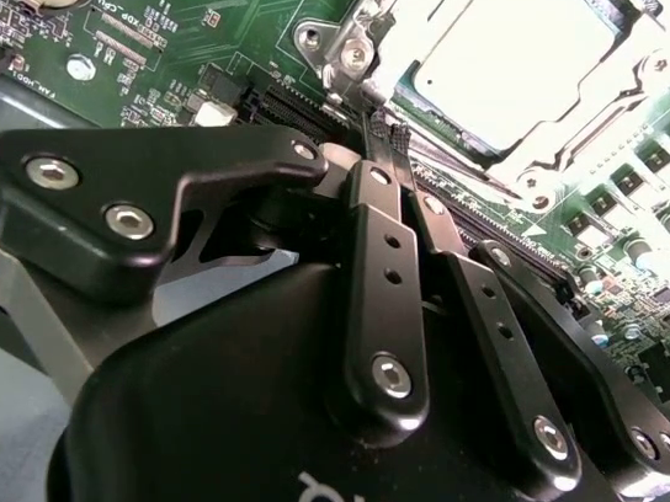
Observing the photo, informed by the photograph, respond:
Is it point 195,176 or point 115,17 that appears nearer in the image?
point 195,176

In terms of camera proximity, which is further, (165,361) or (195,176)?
(195,176)

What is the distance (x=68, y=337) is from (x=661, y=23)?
0.514 feet

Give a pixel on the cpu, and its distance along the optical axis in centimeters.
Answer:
(519, 49), 13.0 centimeters

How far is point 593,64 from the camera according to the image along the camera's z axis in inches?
5.23

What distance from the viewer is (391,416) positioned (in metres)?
0.066

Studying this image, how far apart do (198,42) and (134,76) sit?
0.024 metres

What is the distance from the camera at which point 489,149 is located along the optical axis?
152 mm

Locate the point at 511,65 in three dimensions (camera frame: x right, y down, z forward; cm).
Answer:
(4.8, -5.1, 13.3)

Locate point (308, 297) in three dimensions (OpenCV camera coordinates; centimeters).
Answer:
(-0.5, 0.8, 8.7)

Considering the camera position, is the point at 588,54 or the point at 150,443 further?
the point at 588,54

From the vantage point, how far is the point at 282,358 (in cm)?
7.4

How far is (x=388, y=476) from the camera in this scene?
6.5 cm

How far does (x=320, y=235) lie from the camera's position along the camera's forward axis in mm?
121

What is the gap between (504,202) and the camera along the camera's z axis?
0.554ft

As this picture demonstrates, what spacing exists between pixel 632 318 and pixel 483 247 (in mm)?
115

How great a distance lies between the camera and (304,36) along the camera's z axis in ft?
0.454

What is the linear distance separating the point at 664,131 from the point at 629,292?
71 mm
